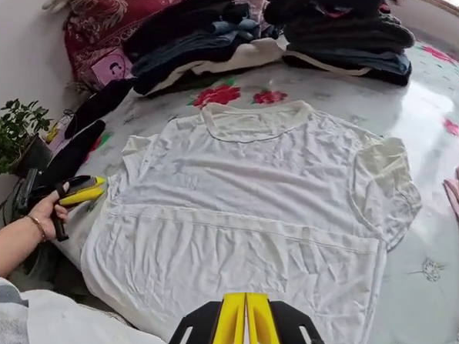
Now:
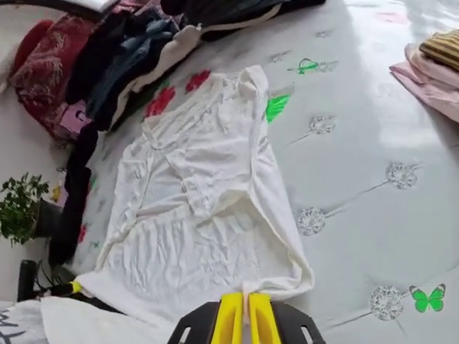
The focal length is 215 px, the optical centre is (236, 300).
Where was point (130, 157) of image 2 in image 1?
[175, 133]
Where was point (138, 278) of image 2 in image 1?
[152, 268]
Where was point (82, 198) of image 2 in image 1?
[85, 152]
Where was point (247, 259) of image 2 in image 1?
[302, 294]
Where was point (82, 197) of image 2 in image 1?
[85, 150]
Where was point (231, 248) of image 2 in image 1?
[287, 278]
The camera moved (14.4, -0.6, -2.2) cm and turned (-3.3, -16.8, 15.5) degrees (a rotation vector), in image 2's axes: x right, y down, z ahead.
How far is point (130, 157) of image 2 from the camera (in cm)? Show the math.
Match in image 1: (175, 133)
Lens distortion: too large to triangulate
Depth by eye ≈ 46.4 cm
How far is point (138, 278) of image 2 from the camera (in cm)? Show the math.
Match in image 1: (152, 268)
Lens distortion: too large to triangulate
Depth by eye ≈ 40.3 cm
